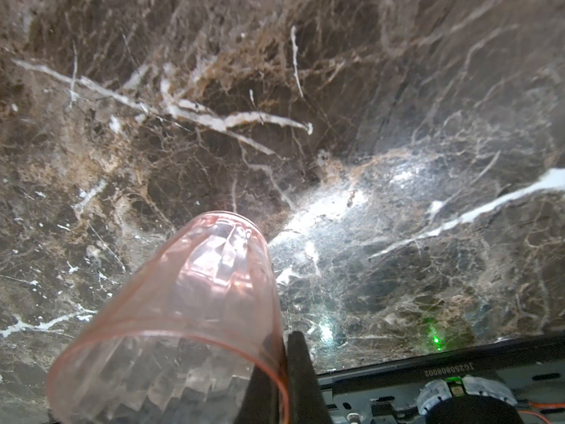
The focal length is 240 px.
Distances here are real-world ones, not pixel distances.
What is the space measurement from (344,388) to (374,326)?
7.0cm

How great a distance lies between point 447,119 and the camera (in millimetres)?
114

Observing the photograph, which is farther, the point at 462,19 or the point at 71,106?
the point at 71,106

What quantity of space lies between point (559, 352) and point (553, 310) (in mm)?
29

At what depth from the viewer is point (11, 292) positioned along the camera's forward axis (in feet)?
0.784

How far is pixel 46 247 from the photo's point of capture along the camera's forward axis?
20.1 centimetres

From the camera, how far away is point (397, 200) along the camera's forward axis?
0.443ft

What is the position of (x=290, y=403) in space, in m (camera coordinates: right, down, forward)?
(0.002, 0.048, 0.064)

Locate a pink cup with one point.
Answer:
(180, 312)

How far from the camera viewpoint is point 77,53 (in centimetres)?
12.9

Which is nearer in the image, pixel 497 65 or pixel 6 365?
pixel 497 65

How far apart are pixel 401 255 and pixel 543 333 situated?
113mm

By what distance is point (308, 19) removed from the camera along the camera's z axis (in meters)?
0.106

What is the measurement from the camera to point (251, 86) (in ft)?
0.398

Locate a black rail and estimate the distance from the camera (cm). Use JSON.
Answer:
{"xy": [459, 366], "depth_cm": 17.6}

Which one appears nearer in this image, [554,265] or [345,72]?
[345,72]

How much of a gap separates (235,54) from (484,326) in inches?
8.86

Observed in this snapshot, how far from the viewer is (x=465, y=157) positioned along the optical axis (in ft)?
0.392

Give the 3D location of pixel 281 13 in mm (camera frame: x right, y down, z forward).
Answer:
(0, -84, 106)
